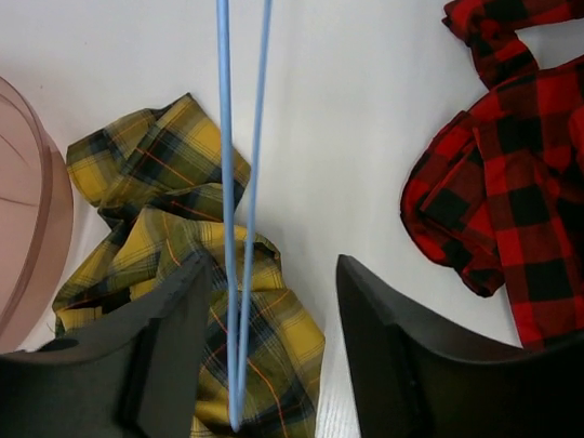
In the real scene, the spot at x=303, y=79 and the spot at x=426, y=360 are separated by 0.525m, point to point.
Depth-wise, of the spot at x=87, y=268 and the spot at x=426, y=360, the nearer is the spot at x=426, y=360.
Going straight from the spot at x=492, y=240 to the spot at x=188, y=155 covers 0.364m.
The distance between the lens and the spot at x=393, y=7 is 0.560m.
The camera depth at the spot at x=492, y=240 is 0.468m.
Of the spot at x=303, y=79 and the spot at x=243, y=278, the camera is farther from the spot at x=303, y=79.
The picture puts the spot at x=188, y=155 at a depth of 0.517m.
